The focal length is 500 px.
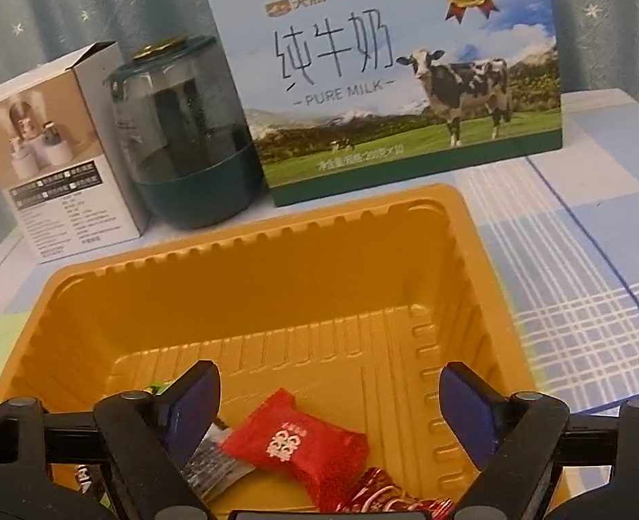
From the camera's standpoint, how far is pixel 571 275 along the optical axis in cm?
29.7

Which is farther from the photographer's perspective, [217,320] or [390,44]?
[390,44]

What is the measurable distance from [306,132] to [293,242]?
162 mm

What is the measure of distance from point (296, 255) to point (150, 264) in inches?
3.60

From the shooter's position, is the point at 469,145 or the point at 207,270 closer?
the point at 207,270

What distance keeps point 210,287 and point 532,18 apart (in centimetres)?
32.3

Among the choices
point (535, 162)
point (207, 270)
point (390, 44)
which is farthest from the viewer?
point (535, 162)

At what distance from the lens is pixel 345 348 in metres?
0.29

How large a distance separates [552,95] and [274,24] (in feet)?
0.79

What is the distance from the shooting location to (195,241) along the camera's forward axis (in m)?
0.30

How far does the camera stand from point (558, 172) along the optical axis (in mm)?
392

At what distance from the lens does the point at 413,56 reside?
380 mm

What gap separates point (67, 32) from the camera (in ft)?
1.88

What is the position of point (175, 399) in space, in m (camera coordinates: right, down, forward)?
(-0.030, 0.029, 0.101)

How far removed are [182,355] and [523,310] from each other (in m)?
0.22

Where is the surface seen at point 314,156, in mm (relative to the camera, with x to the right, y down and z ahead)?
(-4, -89, 432)

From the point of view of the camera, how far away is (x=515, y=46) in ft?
1.21

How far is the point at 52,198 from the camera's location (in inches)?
17.90

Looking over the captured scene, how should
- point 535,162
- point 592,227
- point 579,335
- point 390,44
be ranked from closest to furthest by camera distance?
1. point 579,335
2. point 592,227
3. point 390,44
4. point 535,162

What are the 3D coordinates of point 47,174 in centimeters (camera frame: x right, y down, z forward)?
(-26.4, -8.1, 44.1)

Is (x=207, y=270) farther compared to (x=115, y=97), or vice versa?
(x=115, y=97)

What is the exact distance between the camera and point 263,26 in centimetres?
36.9

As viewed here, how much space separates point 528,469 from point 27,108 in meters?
0.48
